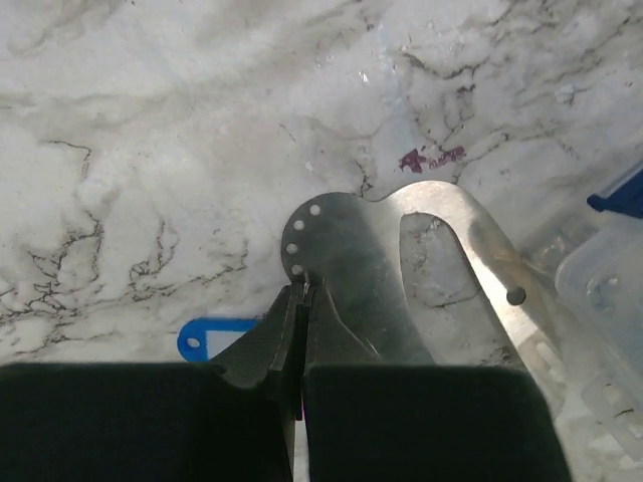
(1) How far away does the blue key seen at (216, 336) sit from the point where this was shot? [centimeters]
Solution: 16.1 centimeters.
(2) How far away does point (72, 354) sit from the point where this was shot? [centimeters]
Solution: I'd estimate 16.1 centimeters.
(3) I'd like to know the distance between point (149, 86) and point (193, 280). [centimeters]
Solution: That's roughly 7.3 centimeters.
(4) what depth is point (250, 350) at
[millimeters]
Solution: It's 86 millimeters away.
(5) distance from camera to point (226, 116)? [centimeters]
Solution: The depth is 14.1 centimeters.
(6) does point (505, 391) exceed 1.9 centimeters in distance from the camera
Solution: Yes
